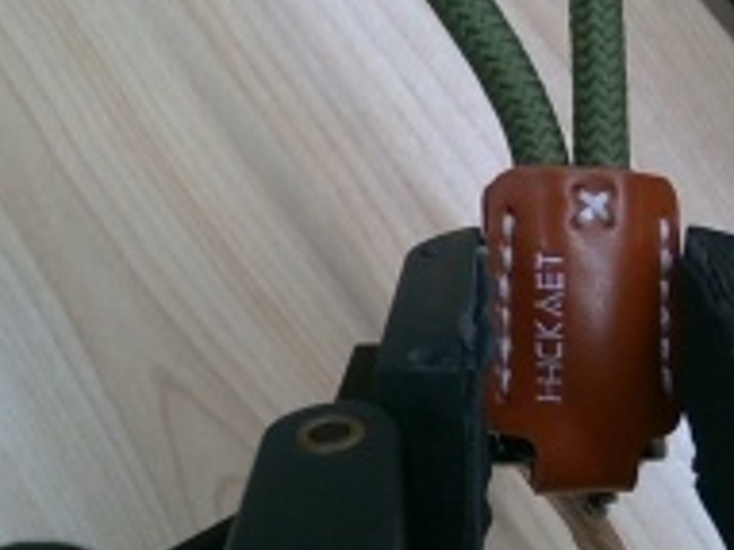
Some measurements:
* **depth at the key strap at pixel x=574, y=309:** 9.5 centimetres
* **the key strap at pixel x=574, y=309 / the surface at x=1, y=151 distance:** 18.2 centimetres
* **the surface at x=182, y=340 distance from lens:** 21.8 centimetres
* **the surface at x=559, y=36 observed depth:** 22.3 centimetres
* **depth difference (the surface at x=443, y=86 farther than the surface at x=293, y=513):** 15.9 centimetres
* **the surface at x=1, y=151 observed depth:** 23.1 centimetres
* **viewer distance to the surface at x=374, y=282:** 21.6 centimetres
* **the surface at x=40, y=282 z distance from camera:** 22.4 centimetres
